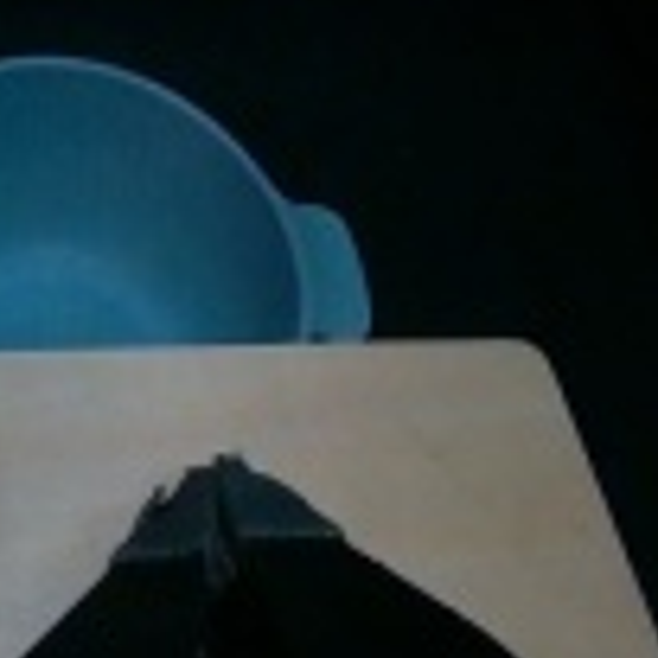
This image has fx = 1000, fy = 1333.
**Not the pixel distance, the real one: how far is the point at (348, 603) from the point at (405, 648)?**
0.4 inches.

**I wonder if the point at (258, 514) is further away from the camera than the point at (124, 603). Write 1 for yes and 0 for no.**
1

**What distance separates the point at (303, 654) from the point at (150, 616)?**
0.6 inches.

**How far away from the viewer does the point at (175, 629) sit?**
3.7 inches.

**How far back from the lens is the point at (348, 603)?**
3.9 inches.

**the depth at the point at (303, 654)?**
3.6 inches.

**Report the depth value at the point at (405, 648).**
3.6 inches.

